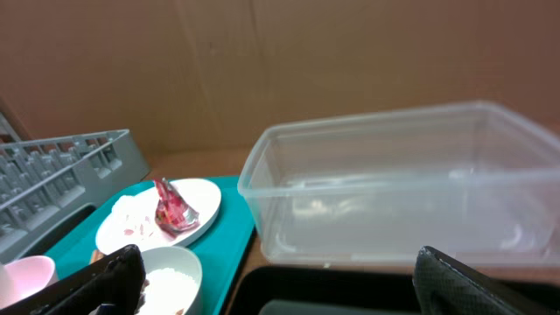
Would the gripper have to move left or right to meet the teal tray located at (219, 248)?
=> left
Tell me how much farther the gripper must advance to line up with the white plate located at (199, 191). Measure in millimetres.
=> about 337 mm
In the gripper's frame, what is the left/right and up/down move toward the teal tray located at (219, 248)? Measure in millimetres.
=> 78 mm left; 194 mm down
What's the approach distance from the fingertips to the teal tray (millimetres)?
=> about 215 mm
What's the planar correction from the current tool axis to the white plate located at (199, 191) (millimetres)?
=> 134 mm left; 180 mm down
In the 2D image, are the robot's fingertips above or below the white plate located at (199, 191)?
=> below
